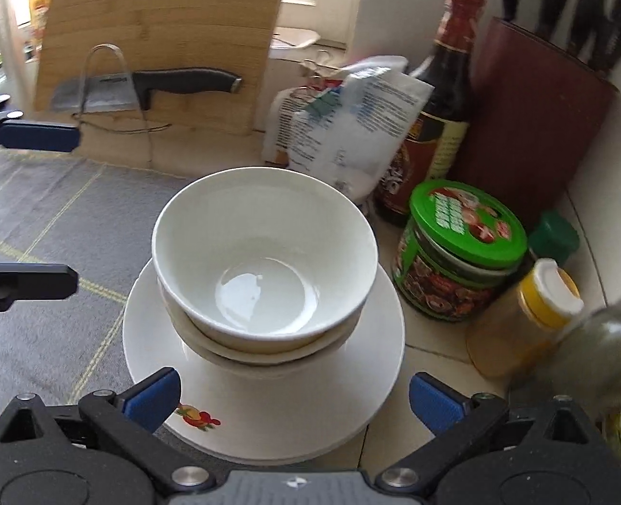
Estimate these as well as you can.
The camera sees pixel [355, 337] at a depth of 0.231m.
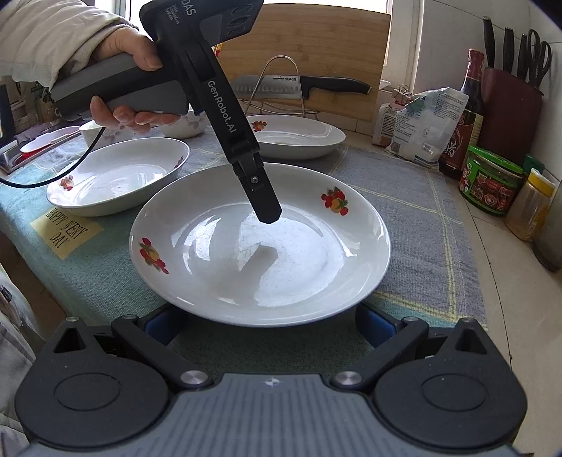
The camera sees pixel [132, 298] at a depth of 0.155m.
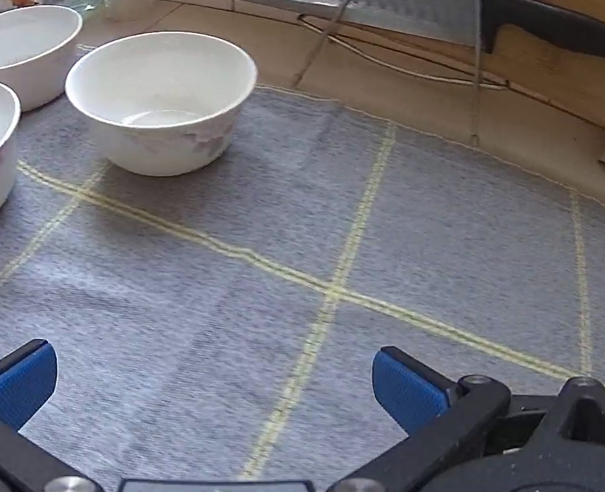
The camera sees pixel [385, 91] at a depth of 0.379m.
